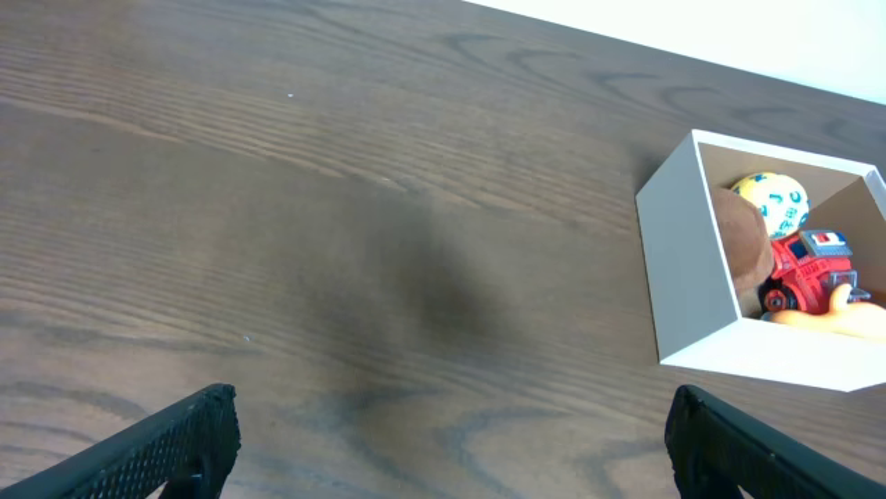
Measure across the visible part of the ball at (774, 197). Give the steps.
True size ≈ 6.2 cm
Edge pixels: (756, 174), (799, 228)
Apparent size = sqrt((799 - 756)^2 + (228 - 174)^2) = 69 px
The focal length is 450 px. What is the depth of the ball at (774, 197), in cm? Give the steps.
Distance from the camera = focal length * true size / apparent size = 450 * 6.2 / 69 = 40.4 cm
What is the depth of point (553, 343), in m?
0.387
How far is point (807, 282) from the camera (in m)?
0.397
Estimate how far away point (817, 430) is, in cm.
38.8
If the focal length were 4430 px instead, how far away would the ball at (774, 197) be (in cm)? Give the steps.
Distance from the camera = focal length * true size / apparent size = 4430 * 6.2 / 69 = 398.1 cm
